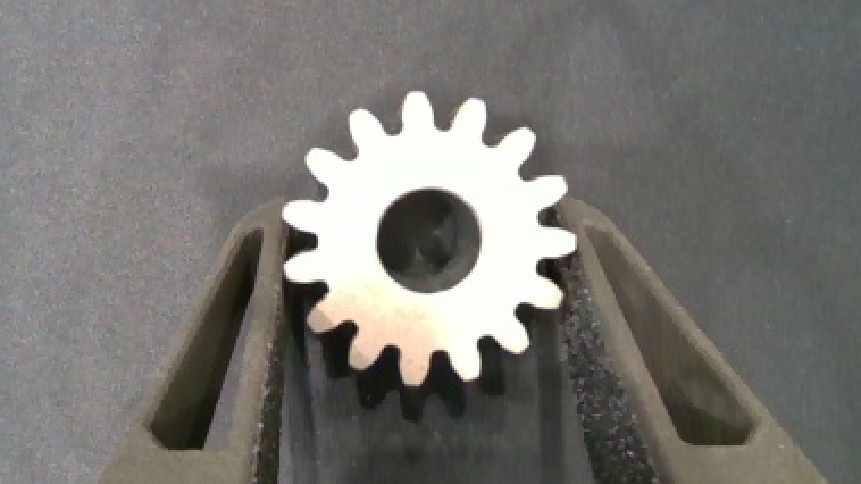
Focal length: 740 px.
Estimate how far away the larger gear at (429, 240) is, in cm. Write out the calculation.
Physical size ≈ 3.8 cm
Opposite edges: (424, 93), (434, 354)
Size in pixels = √((434 - 424)² + (354 - 93)²) = 261 px
Depth = focal length × physical size / size in pixels = 740 × 3.8 / 261 = 10.8 cm
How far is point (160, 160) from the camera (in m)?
0.13
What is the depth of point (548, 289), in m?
0.11
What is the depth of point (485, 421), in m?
0.13
